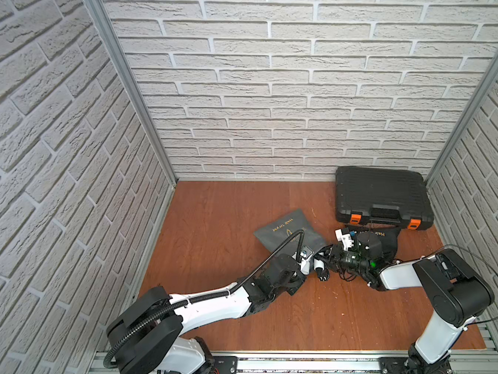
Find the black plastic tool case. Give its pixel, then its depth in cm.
(405, 199), 106.9 cm
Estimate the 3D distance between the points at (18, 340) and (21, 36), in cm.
61.7
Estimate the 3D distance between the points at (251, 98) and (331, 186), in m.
0.505
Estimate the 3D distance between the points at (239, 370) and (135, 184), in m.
0.713
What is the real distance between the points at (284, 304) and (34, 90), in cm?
82.8
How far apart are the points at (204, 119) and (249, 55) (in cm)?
30.8
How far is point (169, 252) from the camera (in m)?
0.997
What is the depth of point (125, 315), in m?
0.456
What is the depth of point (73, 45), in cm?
67.9
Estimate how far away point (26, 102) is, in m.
0.550
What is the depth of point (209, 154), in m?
1.155
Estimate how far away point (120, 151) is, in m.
0.871
